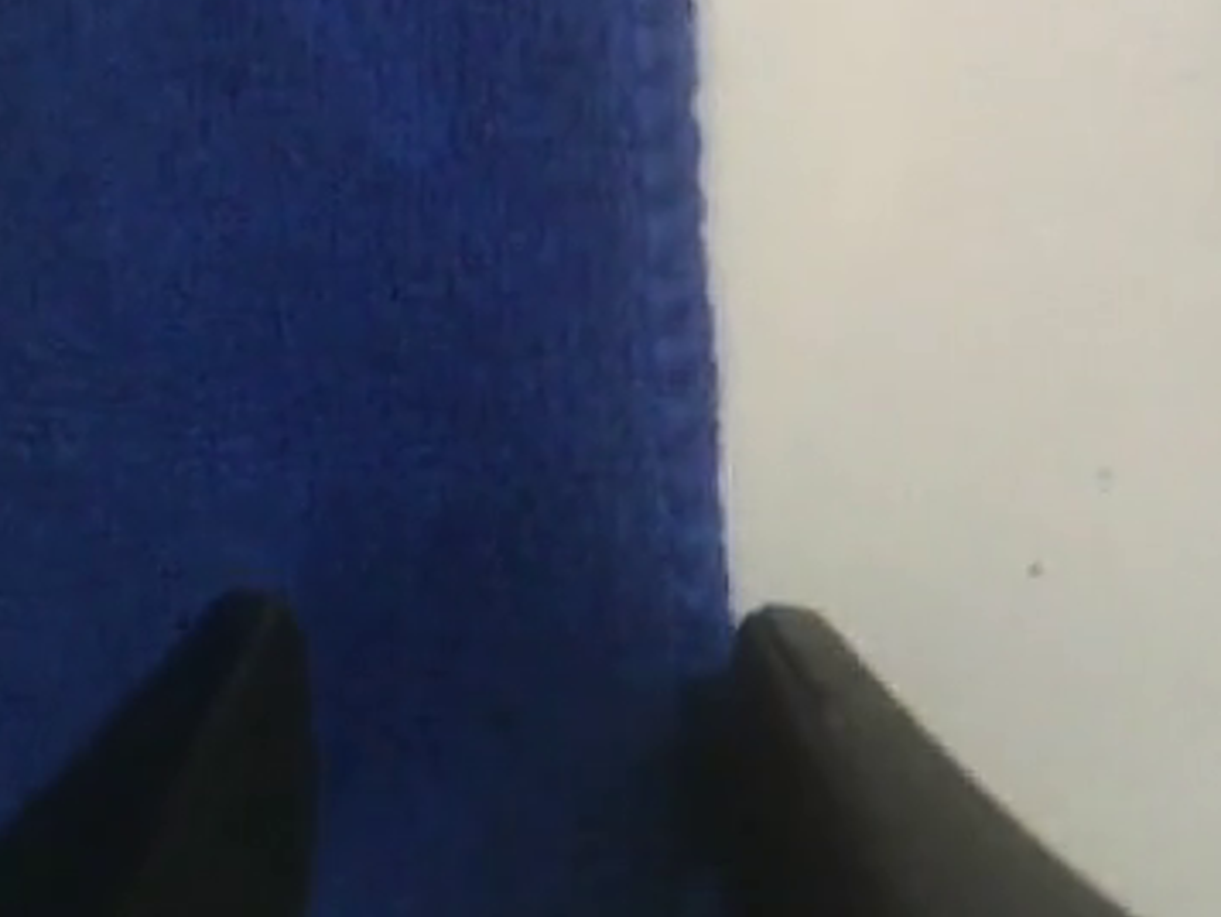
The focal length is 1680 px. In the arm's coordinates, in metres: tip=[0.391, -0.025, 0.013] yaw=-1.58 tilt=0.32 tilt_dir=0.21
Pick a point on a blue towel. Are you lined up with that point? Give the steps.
Blue towel: pixel (63, 152)
Spot straight below the gripper: (504, 730)
Gap right in the image ≈ -0.032 m
Gap up in the image ≈ 0.041 m
Image right, in the arm's axes = (cos(yaw), sin(yaw)) = (cos(-1.58), sin(-1.58)) = (-0.009, -1.000)
Image up, in the arm's axes = (-sin(yaw), cos(yaw)) = (1.000, -0.009)
Move = gap right × image right + gap up × image up = -0.032 × (-0.009, -1.000) + 0.041 × (1.000, -0.009) = (0.041, 0.032) m
New position = tip + move = (0.391, -0.025) + (0.041, 0.032) = (0.432, 0.007) m
Length of the move = √(0.041² + 0.032²) = 0.052 m
Lined up (within 0.02 m)? 0.052 ≥ 0.02, so no
